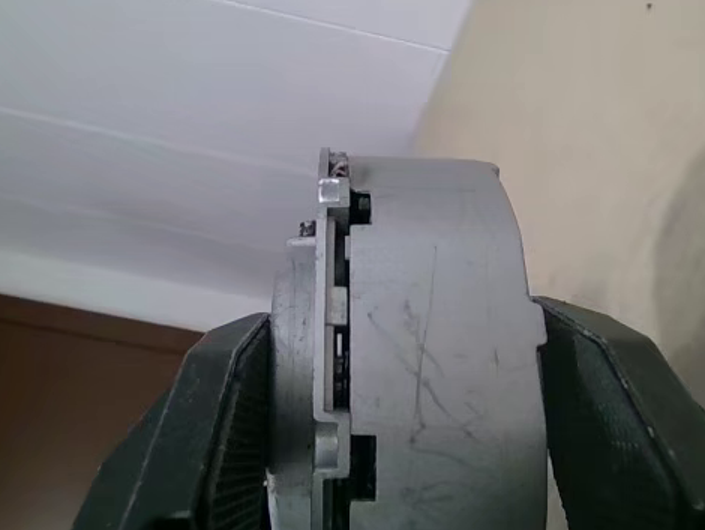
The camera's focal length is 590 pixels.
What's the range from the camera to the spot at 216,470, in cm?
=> 6.4 cm
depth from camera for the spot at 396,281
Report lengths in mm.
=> 88 mm
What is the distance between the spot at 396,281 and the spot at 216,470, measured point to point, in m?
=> 0.038 m
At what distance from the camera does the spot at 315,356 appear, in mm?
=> 82 mm
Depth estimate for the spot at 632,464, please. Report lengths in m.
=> 0.066 m
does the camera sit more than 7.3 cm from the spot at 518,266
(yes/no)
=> yes
